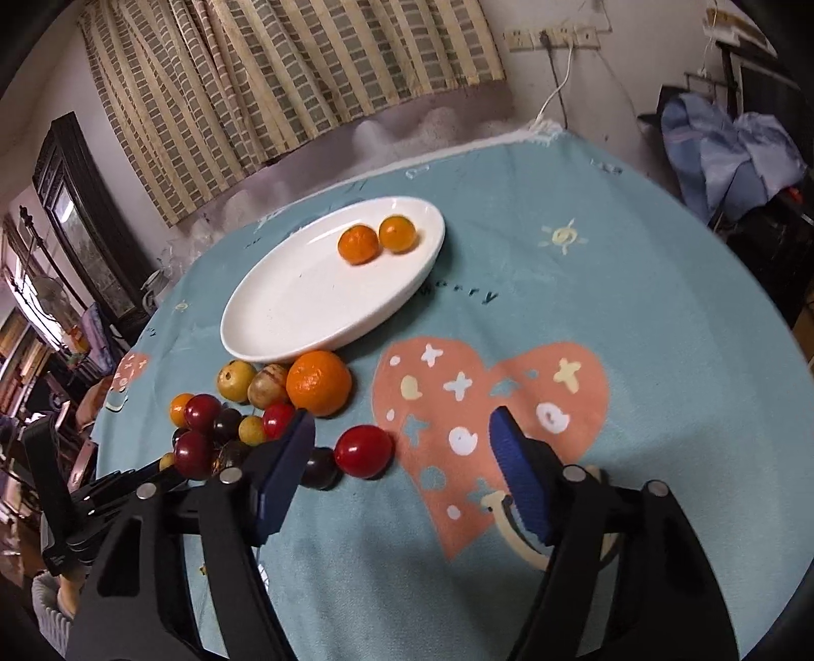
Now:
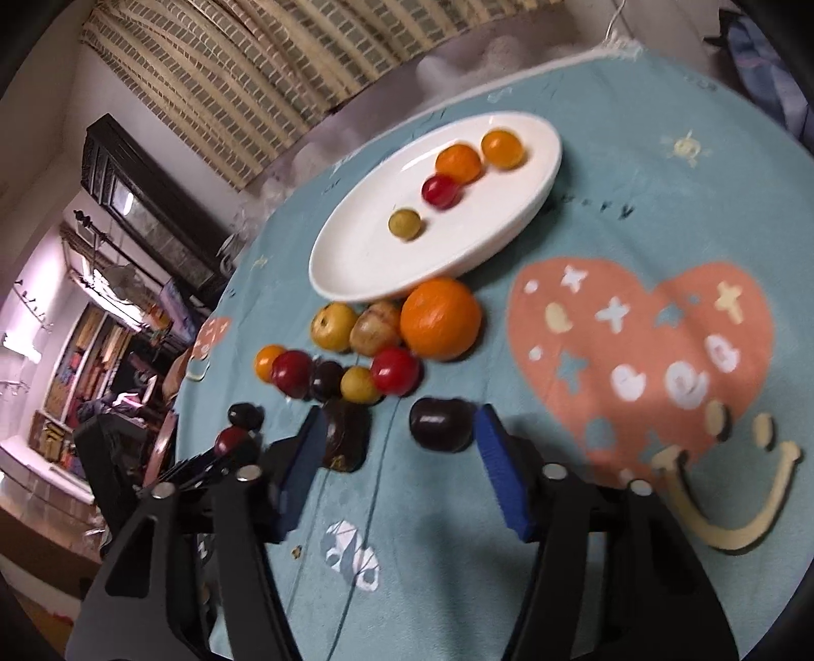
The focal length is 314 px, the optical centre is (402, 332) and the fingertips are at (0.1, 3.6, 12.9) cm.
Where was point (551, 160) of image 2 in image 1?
[431, 250]
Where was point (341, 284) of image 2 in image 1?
[244, 344]
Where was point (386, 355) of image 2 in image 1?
[274, 409]
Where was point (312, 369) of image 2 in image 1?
[218, 414]
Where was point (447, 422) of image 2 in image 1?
[317, 466]
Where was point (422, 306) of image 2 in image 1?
[302, 372]
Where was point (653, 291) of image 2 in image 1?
[492, 368]
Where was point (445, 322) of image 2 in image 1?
[318, 387]
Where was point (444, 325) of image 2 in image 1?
[317, 389]
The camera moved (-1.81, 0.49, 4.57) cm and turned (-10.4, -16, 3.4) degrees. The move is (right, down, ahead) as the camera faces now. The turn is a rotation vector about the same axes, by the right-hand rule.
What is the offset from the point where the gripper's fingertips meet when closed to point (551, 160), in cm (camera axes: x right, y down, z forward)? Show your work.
Match in image 1: (431, 250)
Lens distortion: too large to triangulate
Depth by eye ~ 17.5 cm
Right of the camera ~ 10.3 cm
Down from the camera ~ -11.8 cm
From the fingertips = (right, down, depth) - fingertips = (10.3, -11.8, 17.5) - (0.1, 3.6, 12.9) = (10.2, -15.4, 4.6) cm
Between the fingers? no
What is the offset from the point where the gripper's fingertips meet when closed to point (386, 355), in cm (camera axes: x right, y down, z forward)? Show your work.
Match in image 1: (274, 409)
Lens distortion: too large to triangulate
Depth by eye ~ 18.2 cm
Right of the camera = (x - centre x) * depth / focal length = (386 - 402) * 18.2 / 314 = -0.9 cm
Down from the camera = (y - centre y) * depth / focal length = (355 - 332) * 18.2 / 314 = 1.3 cm
From the fingertips = (right, down, depth) - fingertips = (-0.9, 1.3, 18.2) - (0.1, 3.6, 12.9) = (-1.0, -2.3, 5.3) cm
Between the fingers? no
